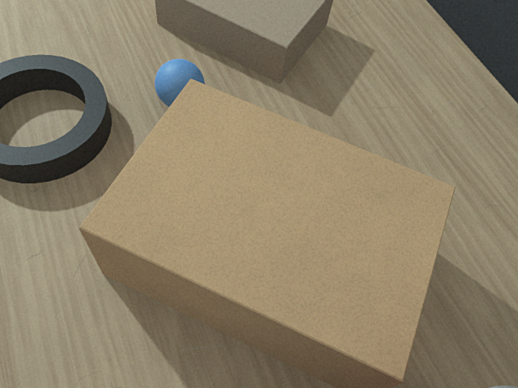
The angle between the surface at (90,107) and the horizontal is 0°.
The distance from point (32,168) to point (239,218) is 0.163 meters.
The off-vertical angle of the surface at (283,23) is 90°.
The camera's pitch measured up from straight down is 31°.
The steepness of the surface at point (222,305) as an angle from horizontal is 90°.
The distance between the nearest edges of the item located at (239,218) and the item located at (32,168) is 0.058 meters.
